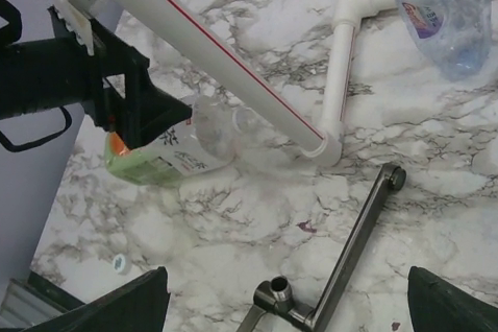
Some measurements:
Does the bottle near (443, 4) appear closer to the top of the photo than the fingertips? Yes
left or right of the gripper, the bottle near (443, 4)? Right
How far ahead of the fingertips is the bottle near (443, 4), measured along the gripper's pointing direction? Approx. 9.5 in
